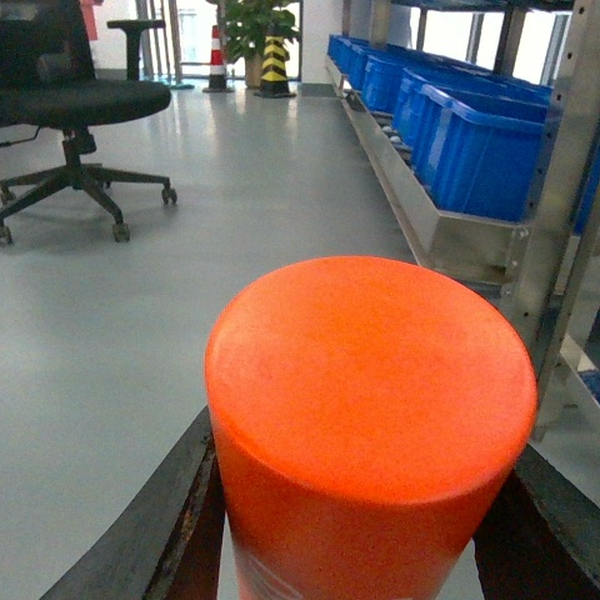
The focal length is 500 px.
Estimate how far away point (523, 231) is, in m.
0.756
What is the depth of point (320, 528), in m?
0.062
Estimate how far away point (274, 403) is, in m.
0.062
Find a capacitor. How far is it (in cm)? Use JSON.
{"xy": [371, 400], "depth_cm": 6.2}
